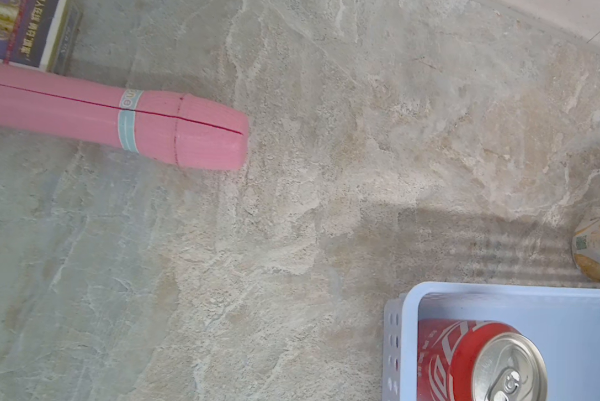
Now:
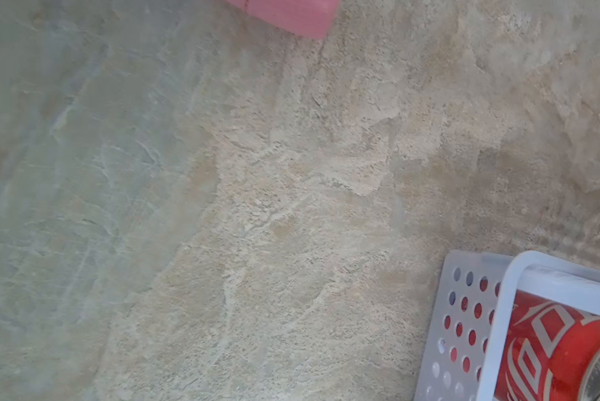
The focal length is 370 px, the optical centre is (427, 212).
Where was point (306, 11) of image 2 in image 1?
[220, 154]
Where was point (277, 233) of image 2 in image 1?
[232, 321]
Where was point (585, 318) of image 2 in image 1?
[477, 325]
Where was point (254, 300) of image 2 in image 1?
[220, 381]
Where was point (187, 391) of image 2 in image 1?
out of view
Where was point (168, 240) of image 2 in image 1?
[144, 347]
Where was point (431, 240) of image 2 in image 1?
[370, 297]
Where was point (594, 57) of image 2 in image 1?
[486, 112]
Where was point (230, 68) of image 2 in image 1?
[177, 206]
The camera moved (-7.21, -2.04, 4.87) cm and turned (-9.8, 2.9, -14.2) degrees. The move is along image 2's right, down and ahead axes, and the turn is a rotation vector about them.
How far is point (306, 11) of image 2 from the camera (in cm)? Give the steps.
In image 1: (220, 154)
Lens distortion: small, but non-square pixels can throw off triangulation
Depth by eye ≈ 17.4 cm
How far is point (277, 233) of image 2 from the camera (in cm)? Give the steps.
In image 1: (232, 321)
Lens distortion: small, but non-square pixels can throw off triangulation
Depth by eye ≈ 20.5 cm
